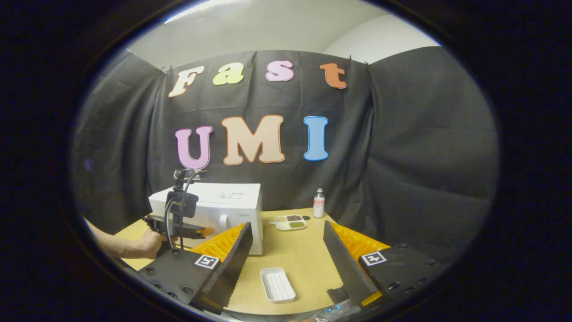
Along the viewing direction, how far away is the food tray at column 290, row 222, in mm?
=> Approx. 711 mm.
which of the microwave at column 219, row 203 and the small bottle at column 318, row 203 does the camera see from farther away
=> The small bottle.
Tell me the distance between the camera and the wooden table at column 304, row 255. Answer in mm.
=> Approx. 456 mm.
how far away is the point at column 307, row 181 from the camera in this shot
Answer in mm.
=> Approx. 911 mm.
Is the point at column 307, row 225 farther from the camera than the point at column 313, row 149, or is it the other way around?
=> The point at column 313, row 149.
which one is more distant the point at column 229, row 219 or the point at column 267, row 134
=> The point at column 267, row 134.
